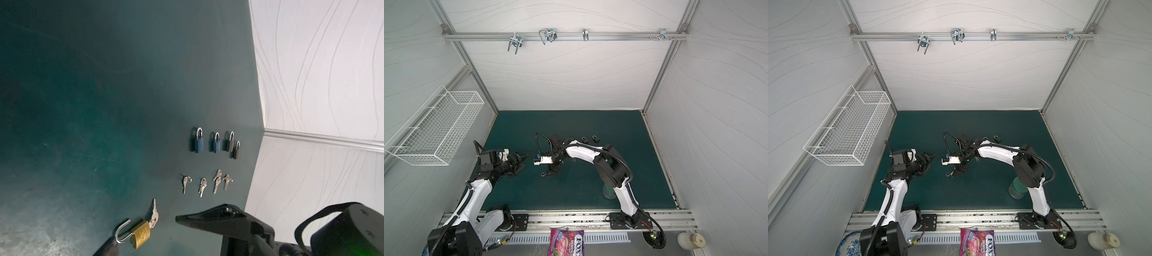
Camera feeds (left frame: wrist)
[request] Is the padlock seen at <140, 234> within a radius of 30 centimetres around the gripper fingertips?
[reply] yep
